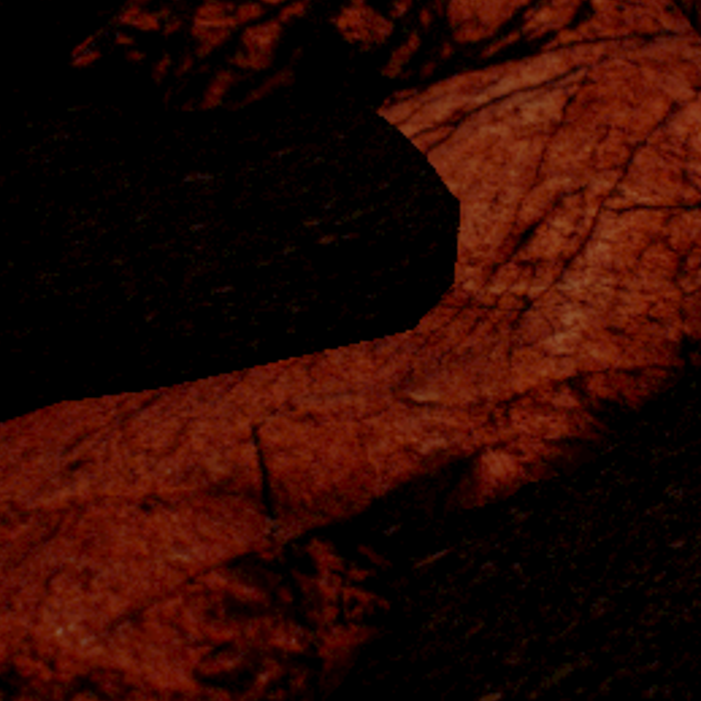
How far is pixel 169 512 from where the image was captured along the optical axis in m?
4.15

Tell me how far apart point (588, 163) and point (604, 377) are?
160 centimetres

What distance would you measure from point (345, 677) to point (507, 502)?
3.58 ft

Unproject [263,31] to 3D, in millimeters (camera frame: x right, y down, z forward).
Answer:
(-538, -2233, 6370)

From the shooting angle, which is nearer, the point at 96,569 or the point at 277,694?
the point at 277,694

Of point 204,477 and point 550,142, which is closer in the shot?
point 204,477

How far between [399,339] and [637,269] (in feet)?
4.46

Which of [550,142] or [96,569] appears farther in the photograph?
[550,142]

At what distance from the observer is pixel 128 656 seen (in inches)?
149

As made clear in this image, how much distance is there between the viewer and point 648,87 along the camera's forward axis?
17.8 ft

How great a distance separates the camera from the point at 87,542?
13.4ft

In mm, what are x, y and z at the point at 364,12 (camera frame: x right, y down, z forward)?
(149, -2391, 6292)

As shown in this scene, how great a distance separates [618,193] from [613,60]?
4.18ft

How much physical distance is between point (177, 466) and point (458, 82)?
131 inches

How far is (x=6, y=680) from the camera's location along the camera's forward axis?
377cm

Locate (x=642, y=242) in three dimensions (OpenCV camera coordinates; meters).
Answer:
(1.65, -0.61, 4.65)

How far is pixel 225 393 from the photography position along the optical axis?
4666mm

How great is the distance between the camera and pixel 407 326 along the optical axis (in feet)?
15.8

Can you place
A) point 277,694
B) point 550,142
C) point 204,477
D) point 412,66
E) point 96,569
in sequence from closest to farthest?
point 277,694
point 96,569
point 204,477
point 550,142
point 412,66

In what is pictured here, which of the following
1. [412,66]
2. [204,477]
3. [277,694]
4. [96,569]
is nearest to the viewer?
[277,694]

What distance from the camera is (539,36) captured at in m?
6.00

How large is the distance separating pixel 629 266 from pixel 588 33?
7.23 ft

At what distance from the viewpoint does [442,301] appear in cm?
489
